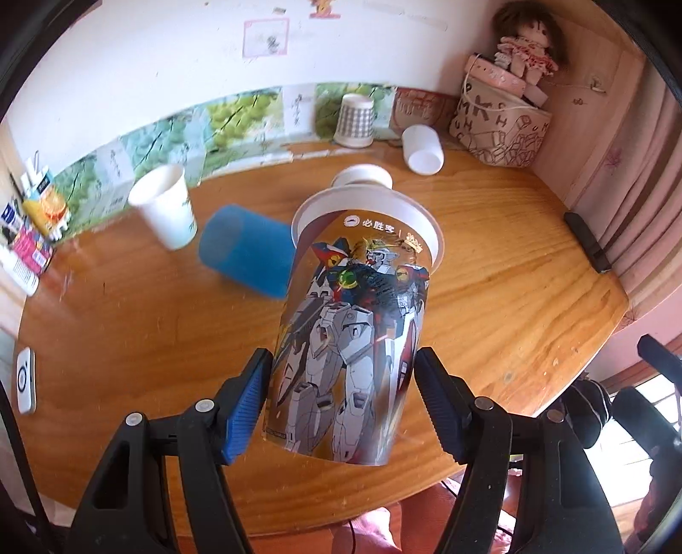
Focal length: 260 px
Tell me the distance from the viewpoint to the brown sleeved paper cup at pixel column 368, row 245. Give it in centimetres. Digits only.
10.4
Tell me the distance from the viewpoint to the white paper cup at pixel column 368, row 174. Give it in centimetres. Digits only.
25.4
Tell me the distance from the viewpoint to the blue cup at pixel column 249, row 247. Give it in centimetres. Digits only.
20.9
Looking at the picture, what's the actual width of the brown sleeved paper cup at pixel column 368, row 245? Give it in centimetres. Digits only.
5.7
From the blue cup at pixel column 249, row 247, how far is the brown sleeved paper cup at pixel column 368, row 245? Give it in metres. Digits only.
0.138
